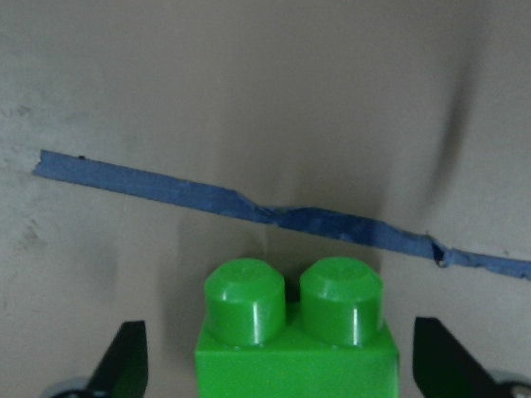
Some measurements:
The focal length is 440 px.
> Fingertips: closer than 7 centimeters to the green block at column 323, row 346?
yes
